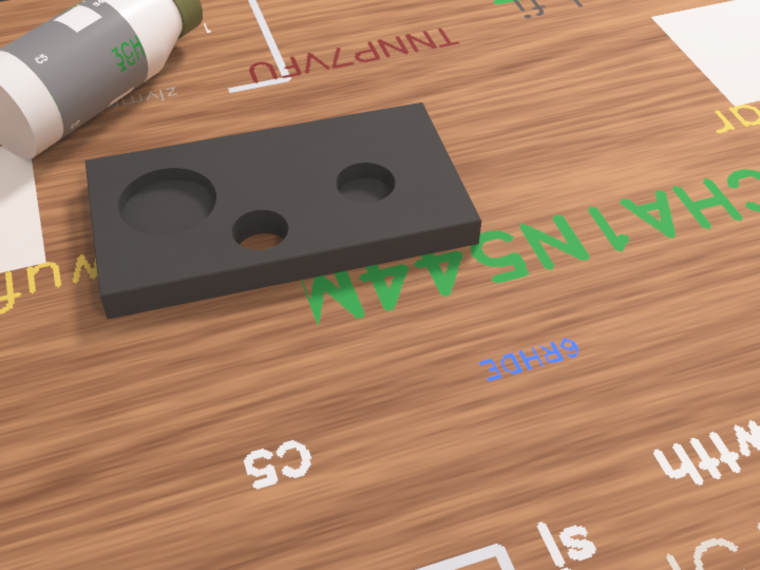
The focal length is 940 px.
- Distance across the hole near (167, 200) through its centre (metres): 0.04
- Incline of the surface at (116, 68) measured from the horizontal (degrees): 78
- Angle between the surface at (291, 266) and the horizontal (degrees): 90
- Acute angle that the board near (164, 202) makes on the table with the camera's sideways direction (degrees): 16
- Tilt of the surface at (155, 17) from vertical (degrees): 33
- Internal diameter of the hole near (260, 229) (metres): 0.02
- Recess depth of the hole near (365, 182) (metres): 0.01
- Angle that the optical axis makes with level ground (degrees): 49
